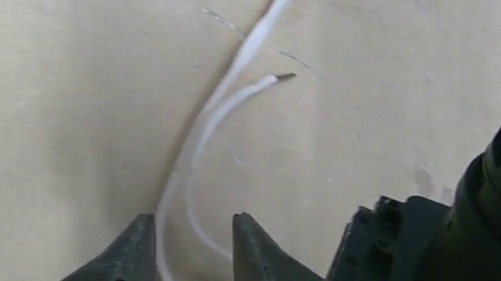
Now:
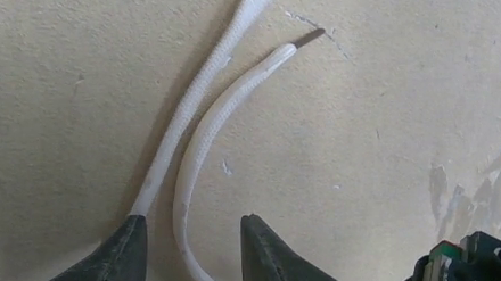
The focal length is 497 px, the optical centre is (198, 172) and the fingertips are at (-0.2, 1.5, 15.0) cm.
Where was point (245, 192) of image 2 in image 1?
[253, 178]
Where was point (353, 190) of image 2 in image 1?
[345, 183]
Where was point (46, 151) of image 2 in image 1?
[109, 141]
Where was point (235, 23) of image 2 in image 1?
[237, 60]
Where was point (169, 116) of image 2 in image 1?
[192, 119]
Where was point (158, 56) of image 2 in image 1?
[182, 78]
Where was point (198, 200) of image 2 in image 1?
[218, 181]
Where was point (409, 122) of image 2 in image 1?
[385, 130]
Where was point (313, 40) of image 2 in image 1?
[293, 68]
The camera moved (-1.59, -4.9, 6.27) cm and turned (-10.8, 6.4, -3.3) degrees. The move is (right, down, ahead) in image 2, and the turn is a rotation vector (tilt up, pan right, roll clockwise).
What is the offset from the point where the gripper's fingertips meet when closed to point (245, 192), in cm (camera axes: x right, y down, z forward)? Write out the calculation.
In image 1: (253, 178)
Lens distortion: small
With the camera's turn undone = (253, 178) rotated by (10.8, -6.4, 3.3) degrees = (200, 85)
Parallax in y = 85 − 192 = -107 px
Pixels from centre = 85 − 172 = -87 px
Depth = (focal length × move down − pixels from centre × move ahead) ÷ parallax = (497 × (-4.9) − (-87) × 6.27) ÷ (-107) = (-2435.3 − (-545.49)) ÷ (-107) = -1889.81 ÷ (-107) = 17.7 cm
Right of the camera = (x − centre x) × depth ÷ focal length = (245 − 198) × 17.7 ÷ 497 = 1.7 cm
Down from the camera = (y − centre y) × depth ÷ focal length = (192 − 172) × 17.7 ÷ 497 = 0.7 cm
From the fingertips = (right, down, depth) − fingertips = (1.7, 0.7, 17.7) − (-0.2, 1.5, 15.0) = (1.9, -0.8, 2.7) cm
Between the fingers? no
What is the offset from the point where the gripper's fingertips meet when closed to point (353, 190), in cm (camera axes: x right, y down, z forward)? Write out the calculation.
In image 1: (345, 183)
Lens distortion: small
With the camera's turn undone = (345, 183) rotated by (10.8, -6.4, 3.3) degrees = (289, 96)
Parallax in y = 96 − 190 = -94 px
Pixels from centre = 96 − 172 = -76 px
Depth = (focal length × move down − pixels from centre × move ahead) ÷ parallax = (497 × (-4.9) − (-76) × 6.27) ÷ (-94) = (-2435.3 − (-476.52)) ÷ (-94) = -1958.78 ÷ (-94) = 20.8 cm
Right of the camera = (x − centre x) × depth ÷ focal length = (353 − 198) × 20.8 ÷ 497 = 6.5 cm
Down from the camera = (y − centre y) × depth ÷ focal length = (190 − 172) × 20.8 ÷ 497 = 0.8 cm
From the fingertips = (right, down, depth) − fingertips = (6.5, 0.8, 20.8) − (-0.2, 1.5, 15.0) = (6.7, -0.7, 5.8) cm
Between the fingers? no
